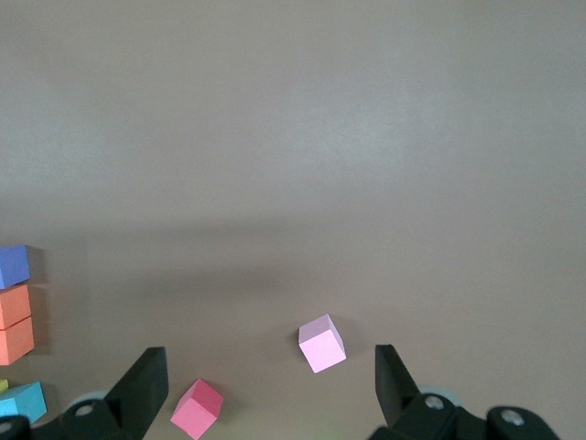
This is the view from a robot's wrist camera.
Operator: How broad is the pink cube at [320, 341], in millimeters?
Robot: about 67 millimetres
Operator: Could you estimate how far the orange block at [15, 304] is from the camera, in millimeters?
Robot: about 612 millimetres
